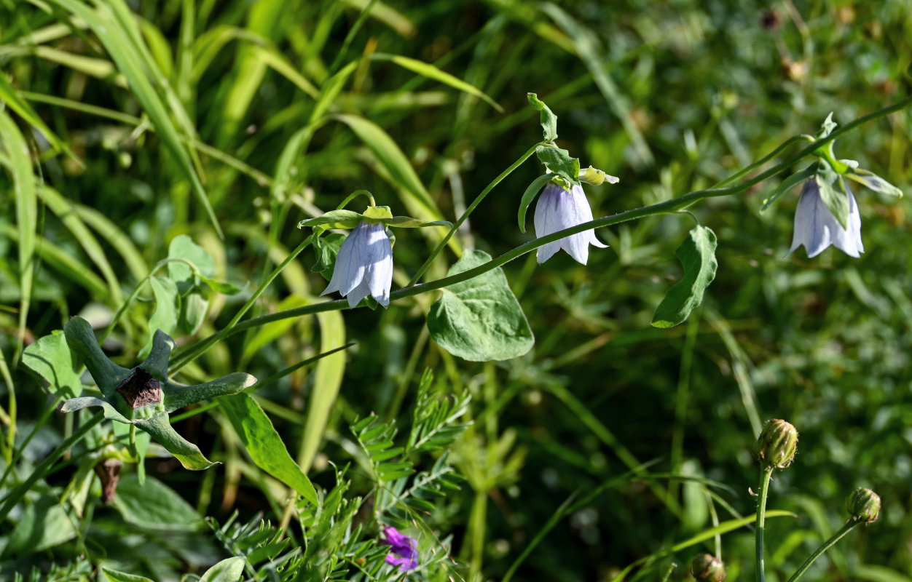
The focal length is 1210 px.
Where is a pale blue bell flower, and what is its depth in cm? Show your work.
Position in the image: (364, 266)
Edge pixels: (353, 306), (374, 223)
Span in the image = √((374 - 353)² + (306 - 223)²) = 86 px
True span ≈ 2.2 cm
Depth = focal length · true span / span in the image = 1210 · 2.2 / 86 = 31.0 cm
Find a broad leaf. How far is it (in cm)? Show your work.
Position in the image: (480, 315)
Edge pixels: (451, 267), (505, 359)
Span in the image = √((505 - 451)² + (359 - 267)²) = 107 px
True span ≈ 3.0 cm
Depth = focal length · true span / span in the image = 1210 · 3.0 / 107 = 33.9 cm
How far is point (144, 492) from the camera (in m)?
0.405
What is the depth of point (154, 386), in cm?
32.1
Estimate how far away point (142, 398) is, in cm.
31.7
